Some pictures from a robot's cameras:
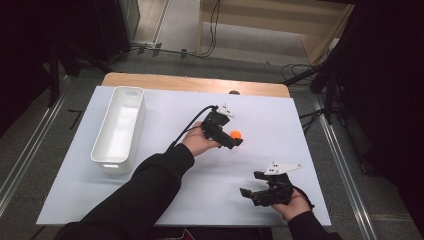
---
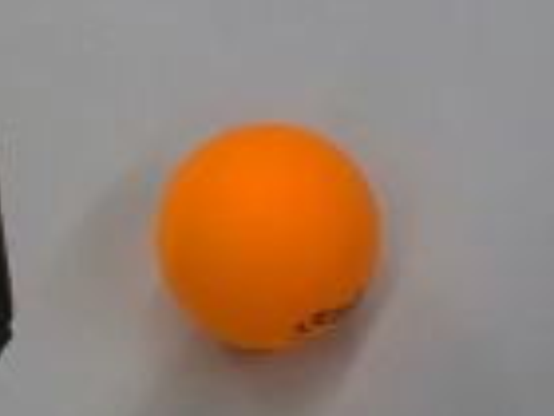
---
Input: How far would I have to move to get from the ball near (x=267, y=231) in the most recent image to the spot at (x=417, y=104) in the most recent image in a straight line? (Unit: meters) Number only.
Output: 0.072
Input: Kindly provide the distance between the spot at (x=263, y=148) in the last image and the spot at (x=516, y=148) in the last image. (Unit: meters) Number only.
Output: 0.075
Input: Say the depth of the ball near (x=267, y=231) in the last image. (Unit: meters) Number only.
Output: 0.140
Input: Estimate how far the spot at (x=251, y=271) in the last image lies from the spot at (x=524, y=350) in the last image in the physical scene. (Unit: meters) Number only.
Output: 0.065
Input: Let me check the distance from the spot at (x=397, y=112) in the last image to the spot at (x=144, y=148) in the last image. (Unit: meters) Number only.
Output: 0.058
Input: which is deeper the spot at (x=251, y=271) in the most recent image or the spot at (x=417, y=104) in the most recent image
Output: spot at (x=417, y=104) in the most recent image
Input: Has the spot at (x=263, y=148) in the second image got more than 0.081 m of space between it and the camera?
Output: Yep
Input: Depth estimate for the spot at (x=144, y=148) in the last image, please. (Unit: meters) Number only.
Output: 0.184
